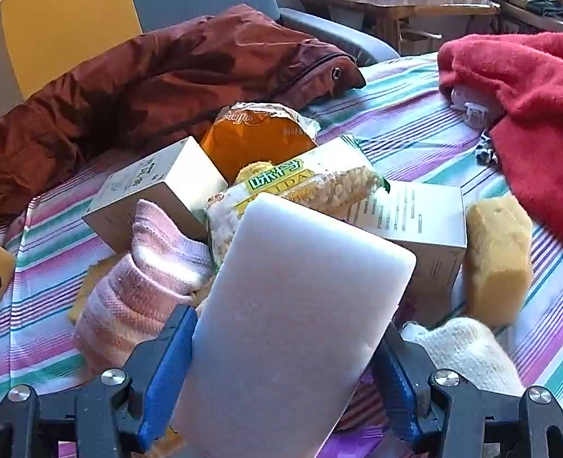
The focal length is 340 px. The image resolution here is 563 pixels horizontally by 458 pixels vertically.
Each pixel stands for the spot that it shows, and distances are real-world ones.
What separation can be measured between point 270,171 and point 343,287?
12.0 centimetres

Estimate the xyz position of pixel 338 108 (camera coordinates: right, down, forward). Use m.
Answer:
(0.065, -0.137, 0.364)

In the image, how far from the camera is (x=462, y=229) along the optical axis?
0.163 m

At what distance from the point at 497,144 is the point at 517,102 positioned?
0.161 feet

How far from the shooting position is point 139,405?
6.4 centimetres

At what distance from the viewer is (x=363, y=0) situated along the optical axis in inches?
29.66

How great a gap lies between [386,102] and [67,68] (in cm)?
78.9

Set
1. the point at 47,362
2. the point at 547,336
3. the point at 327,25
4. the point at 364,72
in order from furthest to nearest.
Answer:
the point at 327,25 → the point at 364,72 → the point at 47,362 → the point at 547,336

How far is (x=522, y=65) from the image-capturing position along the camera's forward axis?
0.255m

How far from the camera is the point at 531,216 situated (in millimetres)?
220

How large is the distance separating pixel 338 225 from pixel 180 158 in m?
0.143

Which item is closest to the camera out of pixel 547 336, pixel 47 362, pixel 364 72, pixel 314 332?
pixel 314 332

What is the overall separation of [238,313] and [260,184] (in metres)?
0.105

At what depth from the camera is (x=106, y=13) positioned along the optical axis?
0.644 meters

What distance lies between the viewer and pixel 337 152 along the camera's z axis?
192 mm

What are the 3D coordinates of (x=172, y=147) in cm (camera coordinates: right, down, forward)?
(-7.6, -5.7, 22.3)

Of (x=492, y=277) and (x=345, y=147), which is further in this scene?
(x=345, y=147)

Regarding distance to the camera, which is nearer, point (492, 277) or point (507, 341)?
point (492, 277)

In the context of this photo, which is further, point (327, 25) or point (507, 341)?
point (327, 25)

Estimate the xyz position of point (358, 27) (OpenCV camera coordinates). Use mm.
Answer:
(272, -701, 1008)

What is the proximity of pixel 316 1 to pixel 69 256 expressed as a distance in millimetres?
1040

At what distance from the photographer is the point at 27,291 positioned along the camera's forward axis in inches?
9.28

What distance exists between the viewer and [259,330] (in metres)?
0.095
